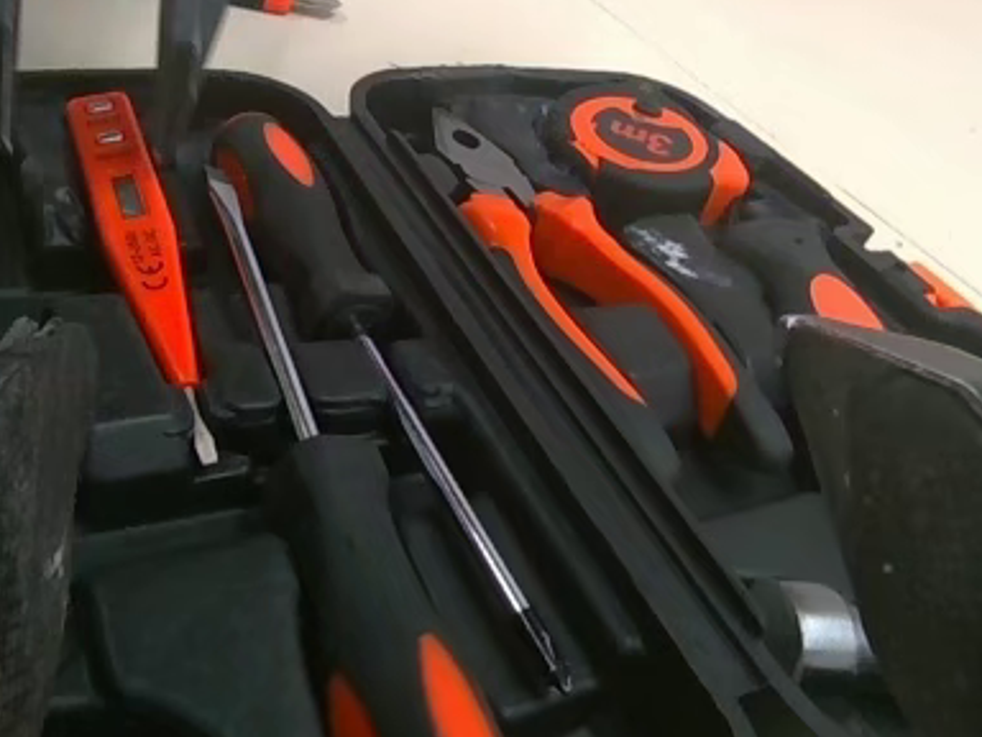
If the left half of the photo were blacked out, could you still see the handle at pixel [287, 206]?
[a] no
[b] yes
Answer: a
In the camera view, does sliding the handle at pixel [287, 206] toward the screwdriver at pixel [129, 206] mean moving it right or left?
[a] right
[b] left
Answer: b
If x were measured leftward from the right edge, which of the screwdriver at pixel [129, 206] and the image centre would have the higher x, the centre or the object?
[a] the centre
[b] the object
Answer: b
